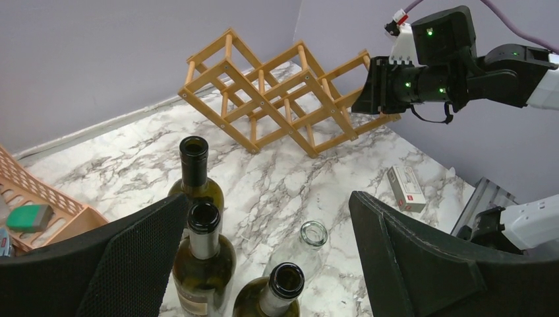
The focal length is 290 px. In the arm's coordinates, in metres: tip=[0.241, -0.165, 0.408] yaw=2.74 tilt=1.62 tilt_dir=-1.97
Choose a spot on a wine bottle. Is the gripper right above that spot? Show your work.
Wine bottle: at (200, 188)
Going straight down, the gripper lands: below the image
Gap right in the image: about -0.058 m
Gap up in the image: about 0.120 m
Image right, in the arm's axes = (cos(yaw), sin(yaw)) = (cos(2.74), sin(2.74)) = (-0.920, 0.391)
Image up, in the arm's axes = (-sin(yaw), cos(yaw)) = (-0.391, -0.920)
Move = gap right * image right + gap up * image up = -0.058 * (-0.920, 0.391) + 0.120 * (-0.391, -0.920) = (0.006, -0.133) m
Goal = tip + move = (0.241, -0.165) + (0.006, -0.133) = (0.247, -0.298) m
Distance to move = sqrt(0.006^2 + (-0.133)^2) = 0.133 m
Lined up (within 0.02 m)? 0.133 >= 0.02, so no
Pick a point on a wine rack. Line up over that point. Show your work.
Wine rack: at (311, 78)
Going straight down, the gripper lands: below the image
Gap right in the image: about 0.099 m
Gap up in the image: about 0.397 m
Image right, in the arm's axes = (cos(yaw), sin(yaw)) = (cos(2.74), sin(2.74)) = (-0.920, 0.391)
Image up, in the arm's axes = (-sin(yaw), cos(yaw)) = (-0.391, -0.920)
Move = gap right * image right + gap up * image up = 0.099 * (-0.920, 0.391) + 0.397 * (-0.391, -0.920) = (-0.246, -0.327) m
Goal = tip + move = (0.241, -0.165) + (-0.246, -0.327) = (-0.005, -0.492) m
Distance to move = sqrt((-0.246)^2 + (-0.327)^2) = 0.409 m
Lined up before moving (within 0.02 m)? 0.409 >= 0.02, so no
